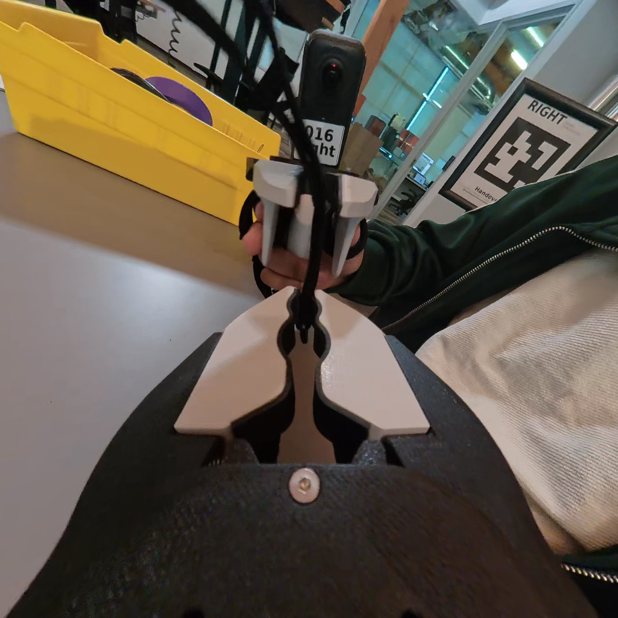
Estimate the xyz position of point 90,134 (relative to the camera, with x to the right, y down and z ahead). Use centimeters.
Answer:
(-23.4, -18.8, 27.8)

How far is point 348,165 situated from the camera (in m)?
4.052

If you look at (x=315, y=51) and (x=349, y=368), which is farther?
(x=315, y=51)

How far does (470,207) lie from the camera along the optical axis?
80.0cm

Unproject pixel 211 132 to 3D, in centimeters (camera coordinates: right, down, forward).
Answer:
(-10.6, -19.2, 28.2)

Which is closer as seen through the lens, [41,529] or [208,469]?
[208,469]

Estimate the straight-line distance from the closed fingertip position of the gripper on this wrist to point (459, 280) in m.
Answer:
0.260

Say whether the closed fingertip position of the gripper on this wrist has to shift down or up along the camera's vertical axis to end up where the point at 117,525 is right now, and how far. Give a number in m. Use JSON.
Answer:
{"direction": "down", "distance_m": 0.050}

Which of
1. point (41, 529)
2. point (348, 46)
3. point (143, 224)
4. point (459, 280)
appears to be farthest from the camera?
point (459, 280)

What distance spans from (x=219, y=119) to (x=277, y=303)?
0.468 meters

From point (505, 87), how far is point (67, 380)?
5.125 meters

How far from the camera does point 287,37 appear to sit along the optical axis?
4217 millimetres

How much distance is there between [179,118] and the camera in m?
0.271

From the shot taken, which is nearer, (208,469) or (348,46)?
(208,469)

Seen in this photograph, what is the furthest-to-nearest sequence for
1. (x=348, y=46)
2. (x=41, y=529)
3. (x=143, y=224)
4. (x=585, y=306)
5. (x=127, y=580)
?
(x=143, y=224) → (x=585, y=306) → (x=348, y=46) → (x=41, y=529) → (x=127, y=580)

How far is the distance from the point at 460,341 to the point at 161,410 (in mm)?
300

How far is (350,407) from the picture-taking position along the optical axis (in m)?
0.069

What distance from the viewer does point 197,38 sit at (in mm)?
4445

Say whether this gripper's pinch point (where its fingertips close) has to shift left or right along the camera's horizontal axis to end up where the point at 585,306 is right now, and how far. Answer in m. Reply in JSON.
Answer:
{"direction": "right", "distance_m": 0.239}

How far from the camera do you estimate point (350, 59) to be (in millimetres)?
182

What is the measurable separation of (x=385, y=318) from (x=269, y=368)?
378 mm

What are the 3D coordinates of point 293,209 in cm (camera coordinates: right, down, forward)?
(-1.1, -7.3, 19.0)

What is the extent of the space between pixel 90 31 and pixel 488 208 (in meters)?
0.587

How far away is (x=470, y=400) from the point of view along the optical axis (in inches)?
9.96

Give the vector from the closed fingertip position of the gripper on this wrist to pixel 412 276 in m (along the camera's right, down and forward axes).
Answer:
(0.144, -0.036, 0.213)

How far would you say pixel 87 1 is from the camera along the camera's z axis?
2.380 metres

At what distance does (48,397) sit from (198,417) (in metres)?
0.134
